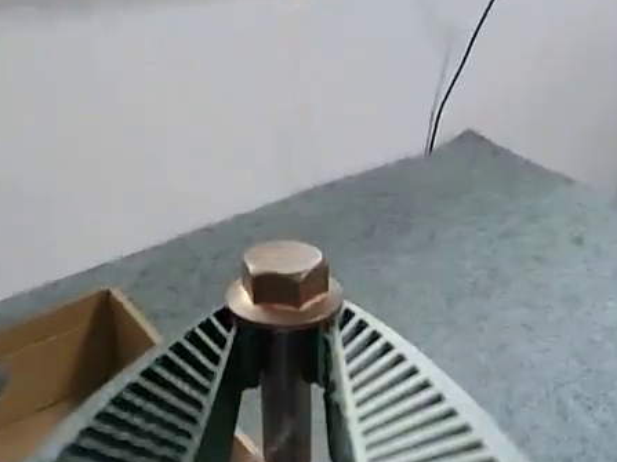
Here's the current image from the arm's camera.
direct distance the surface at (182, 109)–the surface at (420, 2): 11 inches.
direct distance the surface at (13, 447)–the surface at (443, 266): 13 inches.
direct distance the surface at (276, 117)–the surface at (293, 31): 3 inches.
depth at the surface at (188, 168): 21 inches.
